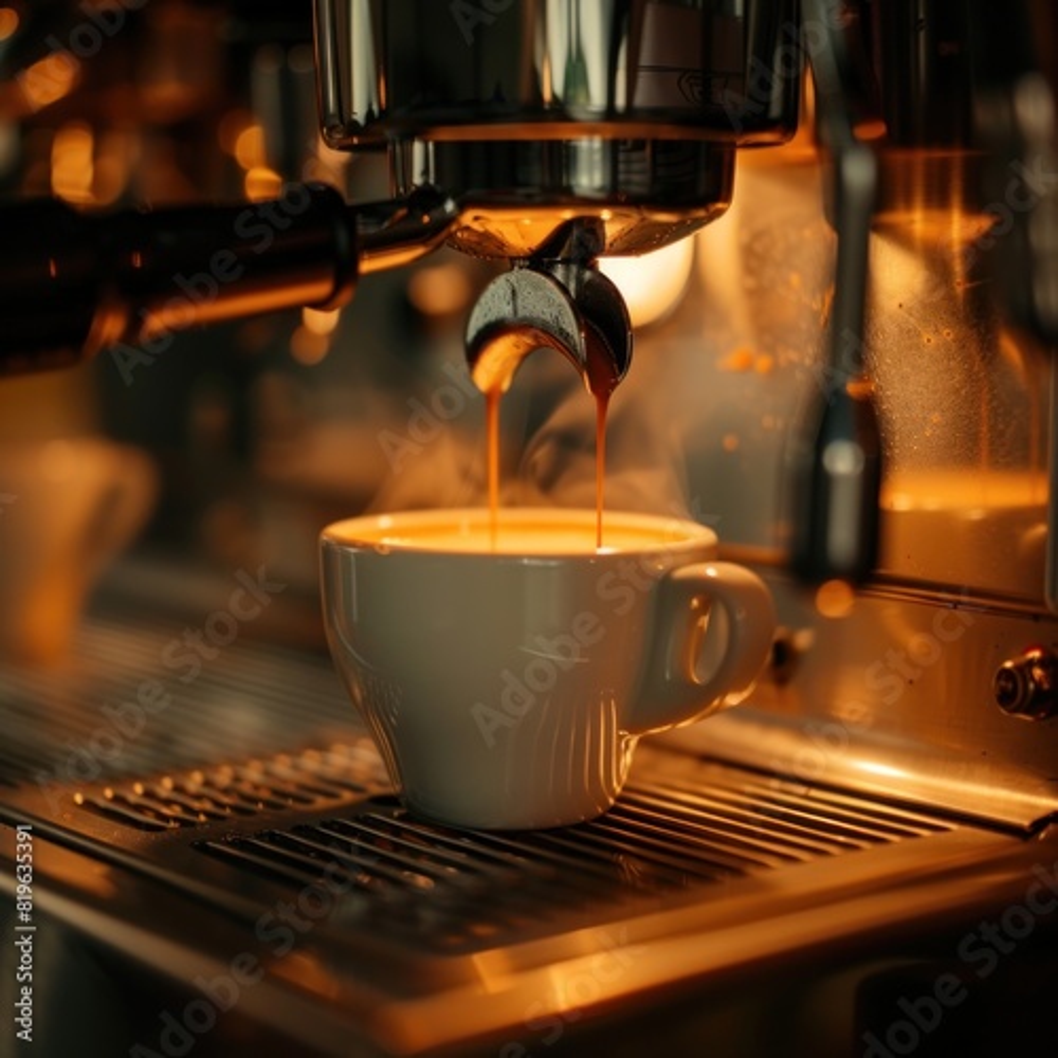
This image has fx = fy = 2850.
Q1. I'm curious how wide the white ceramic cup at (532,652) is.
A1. 8.7 centimetres

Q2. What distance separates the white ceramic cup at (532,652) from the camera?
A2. 55.8 centimetres

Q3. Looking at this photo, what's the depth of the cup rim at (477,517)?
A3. 62.6 centimetres

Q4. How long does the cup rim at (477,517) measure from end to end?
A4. 8.2 centimetres

